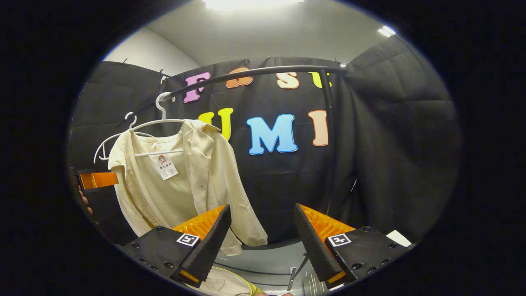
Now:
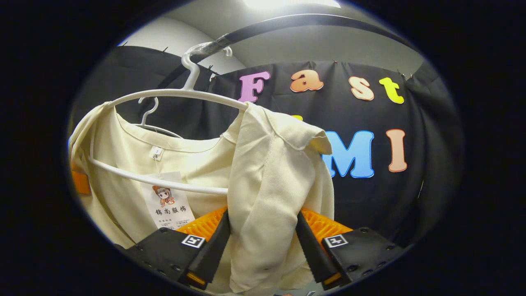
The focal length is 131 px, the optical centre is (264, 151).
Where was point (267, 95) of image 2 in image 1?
[207, 93]
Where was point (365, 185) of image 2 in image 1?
[292, 158]
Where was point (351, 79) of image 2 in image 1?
[279, 72]
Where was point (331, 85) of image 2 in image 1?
[260, 79]
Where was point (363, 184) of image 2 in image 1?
[290, 157]
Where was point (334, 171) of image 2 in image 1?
[263, 148]
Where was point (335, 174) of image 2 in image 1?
[264, 150]
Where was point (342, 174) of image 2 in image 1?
[270, 150]
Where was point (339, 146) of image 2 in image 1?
[265, 128]
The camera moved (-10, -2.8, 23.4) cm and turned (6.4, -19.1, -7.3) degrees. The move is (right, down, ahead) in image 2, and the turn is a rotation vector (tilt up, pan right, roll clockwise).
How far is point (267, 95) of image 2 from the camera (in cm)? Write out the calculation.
Match in image 1: (207, 93)
Lens distortion: too large to triangulate
Depth by eye ≈ 86.1 cm
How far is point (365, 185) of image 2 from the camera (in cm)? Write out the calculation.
Match in image 1: (292, 158)
Lens distortion: too large to triangulate
Depth by eye ≈ 55.7 cm
